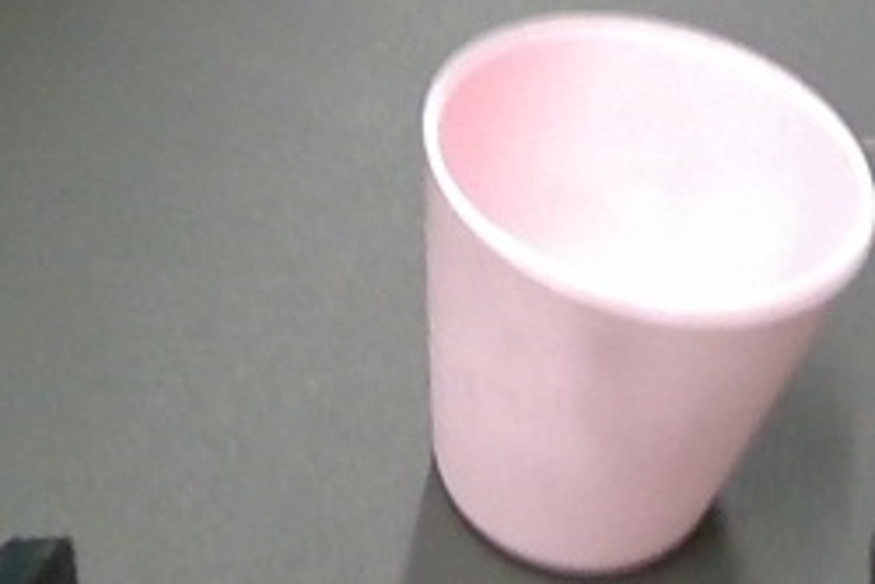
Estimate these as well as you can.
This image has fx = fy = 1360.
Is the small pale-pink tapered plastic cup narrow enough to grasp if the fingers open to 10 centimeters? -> Yes.
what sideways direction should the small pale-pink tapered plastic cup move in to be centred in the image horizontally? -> Left.
